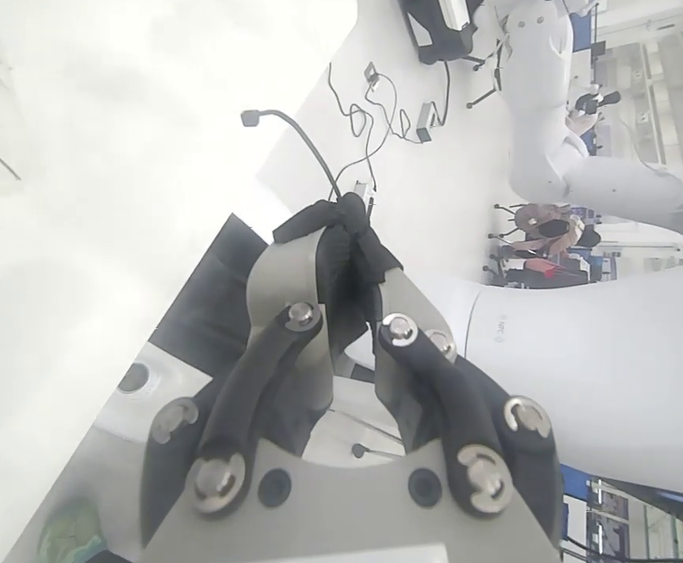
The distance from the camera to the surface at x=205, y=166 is 37.7 centimeters.
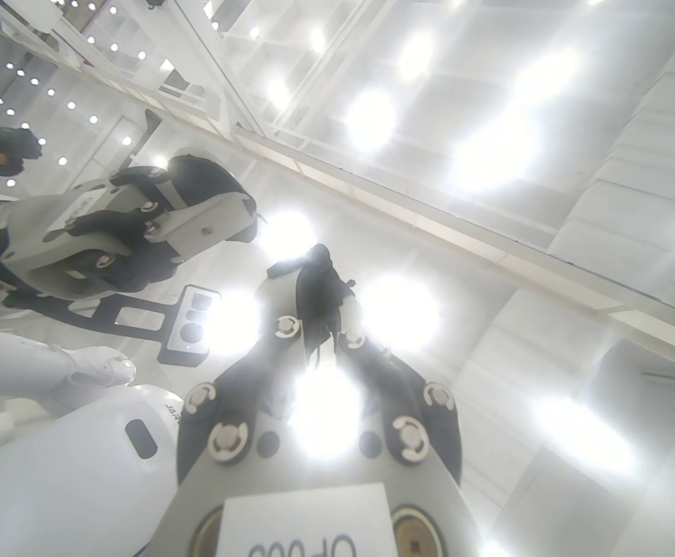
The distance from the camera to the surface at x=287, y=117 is 330.3 centimeters.
